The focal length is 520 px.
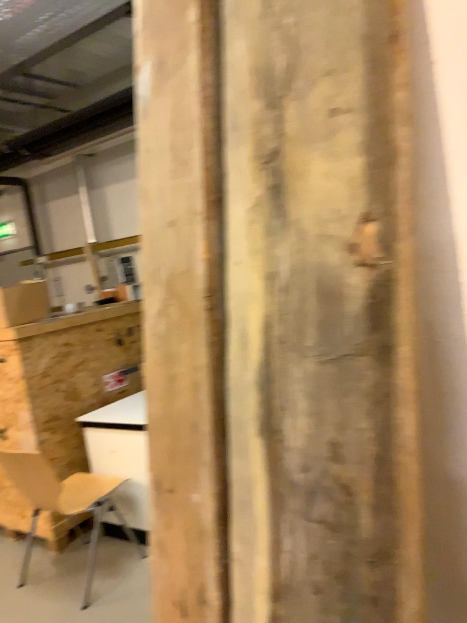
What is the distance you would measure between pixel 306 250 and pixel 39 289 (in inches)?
120

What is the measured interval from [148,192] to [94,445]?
253 centimetres

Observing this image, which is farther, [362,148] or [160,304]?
[160,304]

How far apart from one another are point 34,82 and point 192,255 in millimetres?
4006

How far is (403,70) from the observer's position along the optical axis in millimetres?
712

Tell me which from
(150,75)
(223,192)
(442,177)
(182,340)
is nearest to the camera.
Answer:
(442,177)

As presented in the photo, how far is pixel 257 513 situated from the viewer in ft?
2.35

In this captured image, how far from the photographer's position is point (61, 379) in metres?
3.33

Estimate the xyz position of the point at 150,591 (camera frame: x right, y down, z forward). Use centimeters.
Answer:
(-15, 54, 99)

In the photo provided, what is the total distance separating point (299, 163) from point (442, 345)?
286 mm

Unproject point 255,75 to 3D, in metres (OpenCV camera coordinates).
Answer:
(0.03, -0.31, 0.70)

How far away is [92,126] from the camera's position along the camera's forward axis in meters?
4.02

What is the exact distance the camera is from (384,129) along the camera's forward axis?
2.15ft

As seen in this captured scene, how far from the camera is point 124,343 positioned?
389 cm

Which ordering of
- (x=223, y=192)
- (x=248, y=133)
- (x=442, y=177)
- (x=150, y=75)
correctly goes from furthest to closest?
(x=150, y=75)
(x=223, y=192)
(x=248, y=133)
(x=442, y=177)

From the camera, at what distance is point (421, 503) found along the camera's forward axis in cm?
85

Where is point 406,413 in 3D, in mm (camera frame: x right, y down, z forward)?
(208, 130, 623)

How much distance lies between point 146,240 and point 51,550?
276 cm

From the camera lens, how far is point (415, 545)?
67cm

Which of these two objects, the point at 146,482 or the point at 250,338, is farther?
the point at 146,482

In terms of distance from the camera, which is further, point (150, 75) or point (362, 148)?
point (150, 75)

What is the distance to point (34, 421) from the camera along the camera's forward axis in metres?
3.15

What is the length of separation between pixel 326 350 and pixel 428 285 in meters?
0.17
